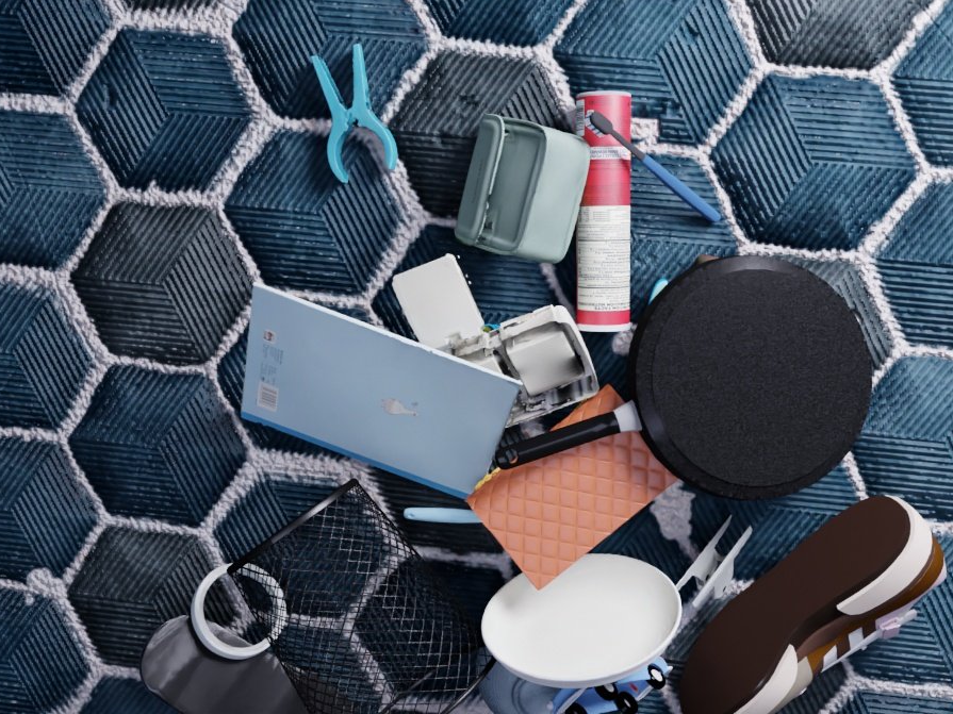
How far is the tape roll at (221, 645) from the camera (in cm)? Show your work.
Opposite edges: (189, 613), (287, 613)
Physical span parallel to the image plane ≈ 9.6 cm
Span in the image = 287 - 189 = 98 px
Focal length ≈ 980 px
Depth = focal length * physical span / span in the image = 980 * 9.6 / 98 = 96.0 cm
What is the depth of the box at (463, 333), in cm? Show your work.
Opposite edges: (429, 262), (576, 403)
Physical span parallel to the image plane ≈ 18.6 cm
Span in the image = sqrt((576 - 429)^2 + (403 - 262)^2) = 204 px
Depth = focal length * physical span / span in the image = 980 * 18.6 / 204 = 89.4 cm
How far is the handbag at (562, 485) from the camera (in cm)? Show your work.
Opposite edges: (499, 543), (640, 434)
Physical span parallel to the image plane ≈ 16.9 cm
Span in the image = sqrt((640 - 499)^2 + (543 - 434)^2) = 178 px
Depth = focal length * physical span / span in the image = 980 * 16.9 / 178 = 93.0 cm
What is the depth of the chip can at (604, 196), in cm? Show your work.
Opposite edges: (604, 91), (604, 332)
Physical span parallel to the image plane ≈ 22.2 cm
Span in the image = 332 - 91 = 241 px
Depth = focal length * physical span / span in the image = 980 * 22.2 / 241 = 90.3 cm
